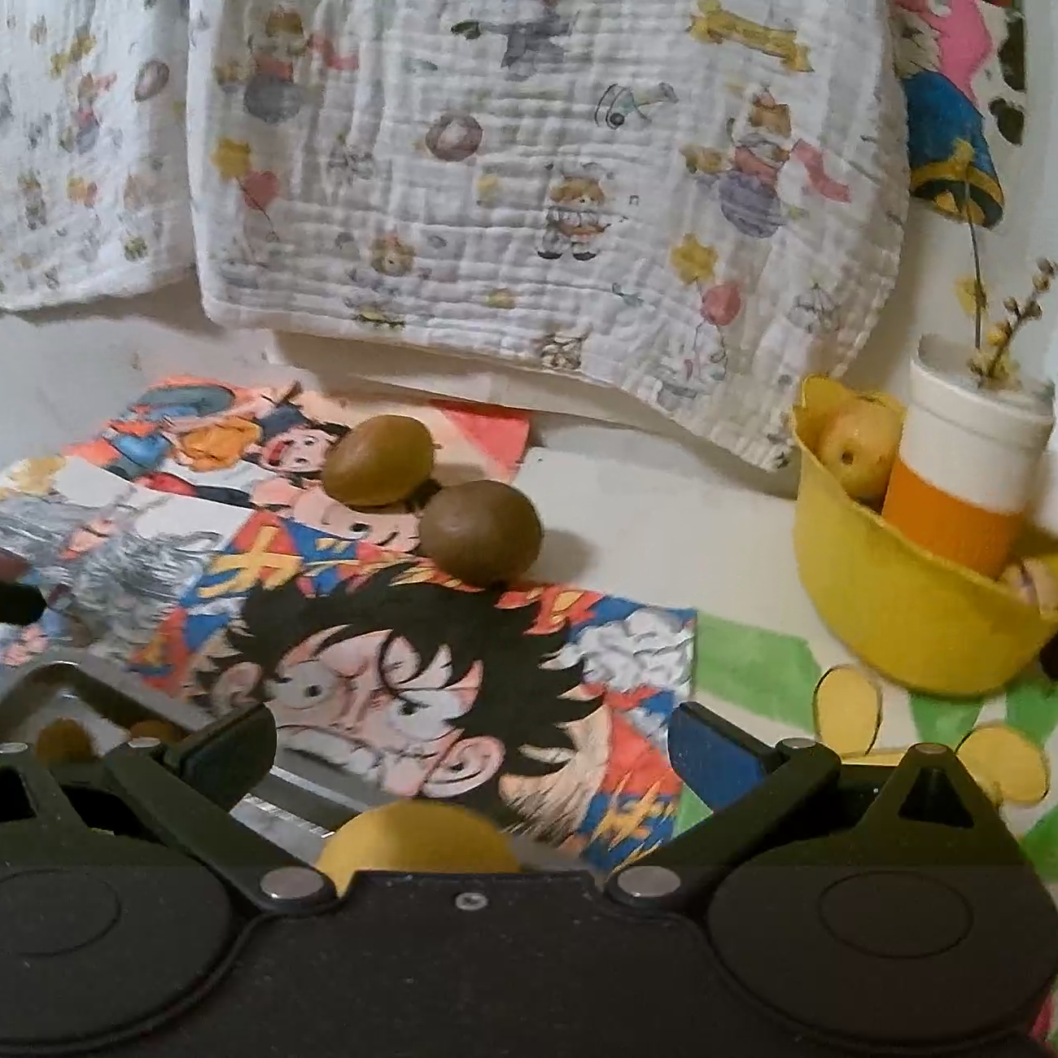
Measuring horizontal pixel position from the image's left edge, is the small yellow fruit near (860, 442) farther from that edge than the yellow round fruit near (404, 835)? yes
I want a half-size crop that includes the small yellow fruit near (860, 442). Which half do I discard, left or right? left
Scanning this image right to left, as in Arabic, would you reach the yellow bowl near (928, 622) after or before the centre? before
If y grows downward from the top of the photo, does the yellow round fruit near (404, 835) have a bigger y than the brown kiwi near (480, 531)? yes
